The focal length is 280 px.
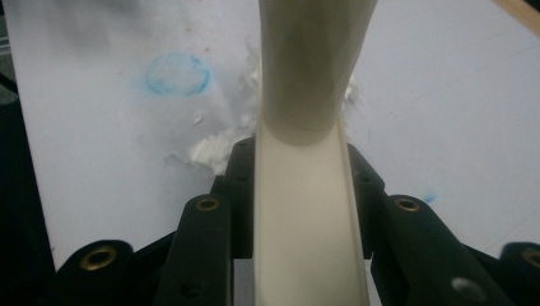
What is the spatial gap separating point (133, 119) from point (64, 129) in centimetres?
4.4

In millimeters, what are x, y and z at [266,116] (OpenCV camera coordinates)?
(-1, -12, 93)

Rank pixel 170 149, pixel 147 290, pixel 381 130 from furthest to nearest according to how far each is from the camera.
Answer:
1. pixel 381 130
2. pixel 170 149
3. pixel 147 290

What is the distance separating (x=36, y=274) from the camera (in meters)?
0.194

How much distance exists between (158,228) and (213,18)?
19.2 cm

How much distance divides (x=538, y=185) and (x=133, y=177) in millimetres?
300

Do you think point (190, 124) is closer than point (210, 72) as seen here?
Yes

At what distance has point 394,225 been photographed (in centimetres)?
6.6

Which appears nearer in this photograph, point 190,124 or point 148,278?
point 148,278

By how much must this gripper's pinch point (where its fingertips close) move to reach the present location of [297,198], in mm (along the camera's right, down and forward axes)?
(-1, 4, -33)

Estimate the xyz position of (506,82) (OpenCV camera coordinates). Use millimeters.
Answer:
(232, -70, 269)

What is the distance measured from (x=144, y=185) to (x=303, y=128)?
0.415 feet

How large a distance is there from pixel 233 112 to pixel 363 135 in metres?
0.102

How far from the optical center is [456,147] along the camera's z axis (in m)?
0.222

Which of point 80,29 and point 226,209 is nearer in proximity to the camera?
point 226,209

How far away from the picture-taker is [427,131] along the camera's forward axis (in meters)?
0.225

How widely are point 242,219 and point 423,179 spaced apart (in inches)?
6.86

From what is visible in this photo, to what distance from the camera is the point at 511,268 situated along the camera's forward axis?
58 mm

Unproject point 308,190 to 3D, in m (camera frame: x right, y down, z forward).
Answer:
(0.012, 0.011, 0.080)

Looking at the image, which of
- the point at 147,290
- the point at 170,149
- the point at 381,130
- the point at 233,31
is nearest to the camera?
the point at 147,290

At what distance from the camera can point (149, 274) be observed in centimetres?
6.5

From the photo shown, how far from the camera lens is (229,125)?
0.662ft

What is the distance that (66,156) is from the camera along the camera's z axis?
0.176m

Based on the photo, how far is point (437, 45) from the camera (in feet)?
0.921

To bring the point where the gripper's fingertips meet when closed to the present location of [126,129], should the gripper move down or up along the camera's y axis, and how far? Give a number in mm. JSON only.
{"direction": "up", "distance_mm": 25}

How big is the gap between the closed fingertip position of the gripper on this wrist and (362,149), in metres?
0.115

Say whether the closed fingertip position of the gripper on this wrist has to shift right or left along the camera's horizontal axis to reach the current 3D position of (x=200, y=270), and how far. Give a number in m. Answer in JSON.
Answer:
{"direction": "left", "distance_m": 0.022}
